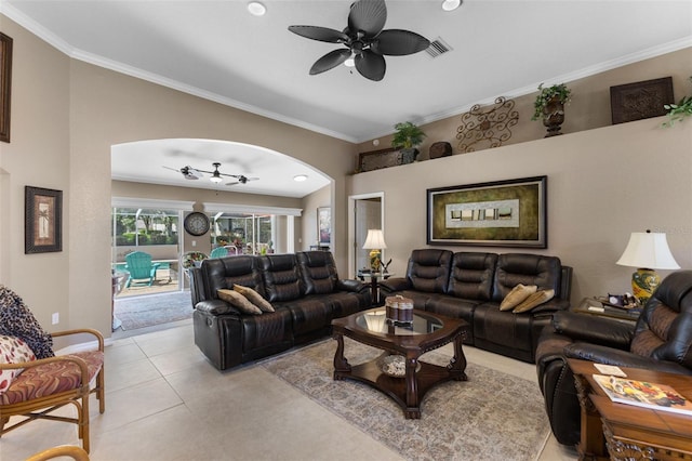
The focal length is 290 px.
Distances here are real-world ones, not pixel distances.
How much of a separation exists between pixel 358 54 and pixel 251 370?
3172 mm

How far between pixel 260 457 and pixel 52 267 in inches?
119

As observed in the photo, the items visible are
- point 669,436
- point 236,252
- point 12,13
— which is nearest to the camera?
point 669,436

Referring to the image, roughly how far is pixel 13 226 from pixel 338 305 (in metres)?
3.32

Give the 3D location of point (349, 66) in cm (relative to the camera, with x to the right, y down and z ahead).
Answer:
(5, -198, 350)

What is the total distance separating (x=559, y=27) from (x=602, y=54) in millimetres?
983

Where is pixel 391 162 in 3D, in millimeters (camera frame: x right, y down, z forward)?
(911, -1340, 5742)

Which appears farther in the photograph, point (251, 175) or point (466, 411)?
point (251, 175)

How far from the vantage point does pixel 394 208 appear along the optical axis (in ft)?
17.9

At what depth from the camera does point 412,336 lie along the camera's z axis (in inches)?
92.7

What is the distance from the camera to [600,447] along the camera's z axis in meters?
1.56

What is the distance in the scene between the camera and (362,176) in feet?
19.7

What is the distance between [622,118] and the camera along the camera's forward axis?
3355 millimetres

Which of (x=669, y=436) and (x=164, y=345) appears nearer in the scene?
(x=669, y=436)

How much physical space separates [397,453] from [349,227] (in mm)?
4700

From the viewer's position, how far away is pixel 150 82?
149 inches

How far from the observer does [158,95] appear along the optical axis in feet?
12.6

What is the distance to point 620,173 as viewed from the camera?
328 cm

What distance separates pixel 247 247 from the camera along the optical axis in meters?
9.56

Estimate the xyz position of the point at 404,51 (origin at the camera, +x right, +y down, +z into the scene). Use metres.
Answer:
(0.51, -1.55, 2.50)

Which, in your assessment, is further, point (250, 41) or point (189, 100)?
point (189, 100)

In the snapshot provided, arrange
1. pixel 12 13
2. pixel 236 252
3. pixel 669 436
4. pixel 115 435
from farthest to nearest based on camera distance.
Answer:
pixel 236 252
pixel 12 13
pixel 115 435
pixel 669 436

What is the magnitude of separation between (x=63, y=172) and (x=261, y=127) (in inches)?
104
